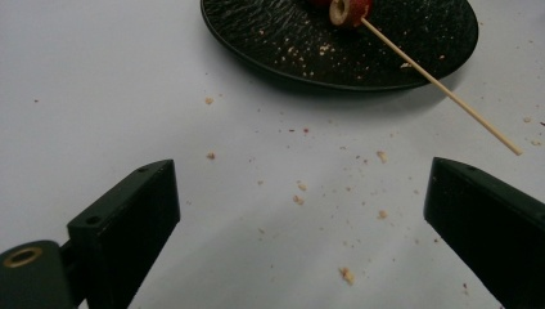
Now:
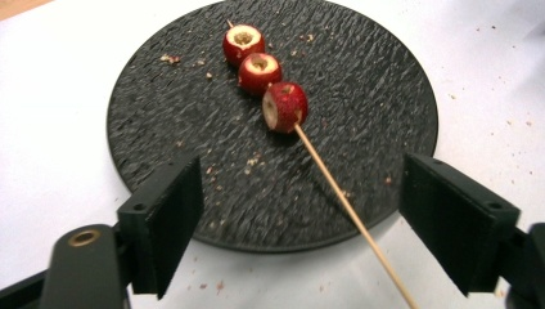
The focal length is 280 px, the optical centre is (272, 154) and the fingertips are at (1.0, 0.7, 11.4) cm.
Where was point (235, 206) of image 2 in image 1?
[318, 69]
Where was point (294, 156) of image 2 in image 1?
[359, 47]
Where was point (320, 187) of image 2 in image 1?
[384, 63]
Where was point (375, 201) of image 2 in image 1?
[433, 67]
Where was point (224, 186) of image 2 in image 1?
[304, 59]
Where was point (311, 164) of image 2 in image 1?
[375, 50]
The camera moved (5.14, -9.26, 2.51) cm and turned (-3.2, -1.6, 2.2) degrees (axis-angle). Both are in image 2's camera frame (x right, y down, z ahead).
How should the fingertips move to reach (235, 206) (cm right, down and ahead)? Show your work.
In image 1: (318, 69)
Lens distortion: small
Without the rotation = (318, 69) rotated by (3.2, 1.6, -2.2) degrees = (323, 49)
Shift in y = 49 - 206 = -157 px
Pixels from centre = 49 - 154 = -105 px
Depth = (focal length × move down - pixels from centre × move ahead) / shift = (280 × (-9.26) - (-105) × 2.51) / (-157) = (-2592.8 - (-263.55)) / (-157) = -2329.25 / (-157) = 14.8 cm
Right of the camera = (x - centre x) × depth / focal length = (235 - 272) × 14.8 / 280 = -2.0 cm
Down from the camera = (y - centre y) × depth / focal length = (206 - 154) × 14.8 / 280 = 2.7 cm
From the fingertips = (right, down, depth) - fingertips = (-2.0, 2.7, 14.8) - (1.0, 0.7, 11.4) = (-3.0, 2.0, 3.4) cm
Is that point where the fingertips would close? no
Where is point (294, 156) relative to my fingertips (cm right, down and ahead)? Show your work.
In image 1: (359, 47)
Lens distortion: small
Without the rotation = (359, 47) rotated by (3.2, 1.6, -2.2) degrees = (365, 24)
Shift in y = 24 - 156 = -132 px
Pixels from centre = 24 - 154 = -130 px
Depth = (focal length × move down - pixels from centre × move ahead) / shift = (280 × (-9.26) - (-130) × 2.51) / (-132) = (-2592.8 - (-326.3)) / (-132) = -2266.5 / (-132) = 17.2 cm
Right of the camera = (x - centre x) × depth / focal length = (294 - 272) × 17.2 / 280 = 1.4 cm
Down from the camera = (y - centre y) × depth / focal length = (156 - 154) × 17.2 / 280 = 0.1 cm
From the fingertips = (right, down, depth) - fingertips = (1.4, 0.1, 17.2) - (1.0, 0.7, 11.4) = (0.4, -0.6, 5.8) cm
Is that point where the fingertips would close? no
